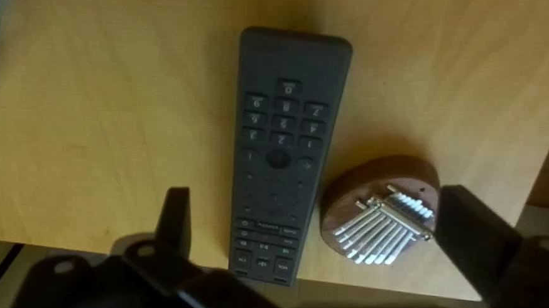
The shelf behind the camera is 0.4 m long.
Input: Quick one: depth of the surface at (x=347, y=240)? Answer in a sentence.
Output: The distance between the lens and the surface at (x=347, y=240) is 251 millimetres.
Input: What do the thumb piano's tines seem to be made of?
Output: silvery metal
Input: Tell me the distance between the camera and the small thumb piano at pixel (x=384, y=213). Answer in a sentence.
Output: The estimated depth of the small thumb piano at pixel (x=384, y=213) from the camera is 237 millimetres.
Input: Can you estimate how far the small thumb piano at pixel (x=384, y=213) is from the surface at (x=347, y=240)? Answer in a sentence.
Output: The distance separating the surface at (x=347, y=240) and the small thumb piano at pixel (x=384, y=213) is roughly 26 millimetres.
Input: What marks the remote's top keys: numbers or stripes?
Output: numbers
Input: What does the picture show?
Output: A black remote control and a small thumb piano lie on a pale wooden surface, with black gripper fingers at the edges.
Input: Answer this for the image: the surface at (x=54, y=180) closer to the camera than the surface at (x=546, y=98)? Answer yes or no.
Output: No.
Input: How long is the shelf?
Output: 0.4 m
